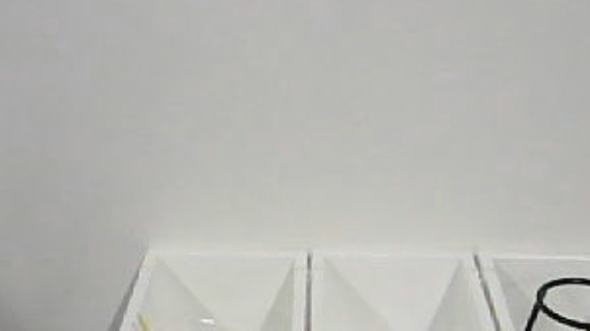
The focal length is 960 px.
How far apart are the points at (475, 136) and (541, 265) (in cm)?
14.2
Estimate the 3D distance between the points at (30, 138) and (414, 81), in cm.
34.9
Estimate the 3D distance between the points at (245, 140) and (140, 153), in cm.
9.8
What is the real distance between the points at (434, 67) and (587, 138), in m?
0.154
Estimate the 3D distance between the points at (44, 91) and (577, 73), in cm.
47.2
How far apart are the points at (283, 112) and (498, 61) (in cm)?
19.5
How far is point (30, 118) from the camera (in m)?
0.863
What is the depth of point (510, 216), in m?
0.900
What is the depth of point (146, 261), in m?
0.921
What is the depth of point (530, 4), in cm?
82.3
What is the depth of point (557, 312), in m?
0.921
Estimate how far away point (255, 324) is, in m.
0.940
